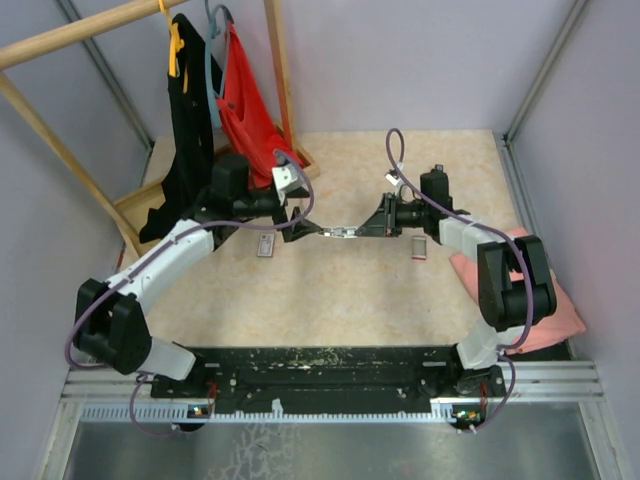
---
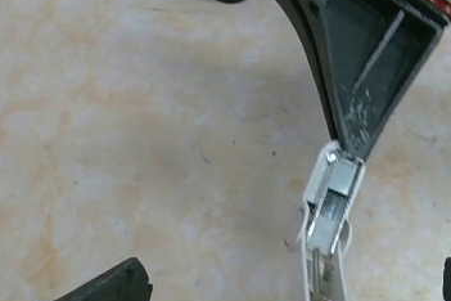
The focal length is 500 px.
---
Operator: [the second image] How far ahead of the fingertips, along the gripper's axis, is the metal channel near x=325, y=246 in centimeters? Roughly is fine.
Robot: 6
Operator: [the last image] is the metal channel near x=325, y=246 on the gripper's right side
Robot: Yes
